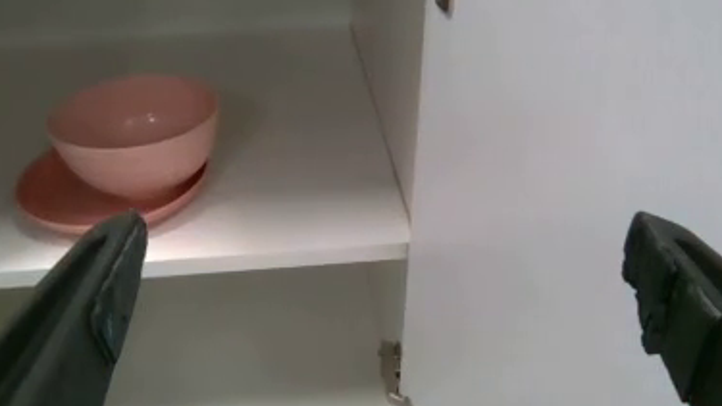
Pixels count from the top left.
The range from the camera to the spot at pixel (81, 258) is 103 mm.
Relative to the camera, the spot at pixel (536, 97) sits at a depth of 277 mm.
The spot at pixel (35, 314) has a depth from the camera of 89 mm.
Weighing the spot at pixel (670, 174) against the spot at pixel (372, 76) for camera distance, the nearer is the spot at pixel (670, 174).
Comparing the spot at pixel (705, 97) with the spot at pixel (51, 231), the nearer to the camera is the spot at pixel (705, 97).
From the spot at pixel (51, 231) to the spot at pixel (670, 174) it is 456 mm.
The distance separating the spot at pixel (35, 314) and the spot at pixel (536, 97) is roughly 233 mm.
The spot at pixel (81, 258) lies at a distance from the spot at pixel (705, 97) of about 175 mm.
